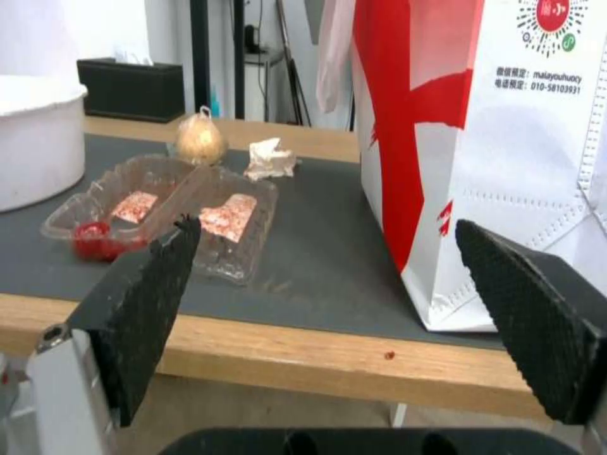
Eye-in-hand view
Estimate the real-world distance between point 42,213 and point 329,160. around 18.0 in
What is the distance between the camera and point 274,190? around 18.5 in
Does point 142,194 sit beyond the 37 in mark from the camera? no
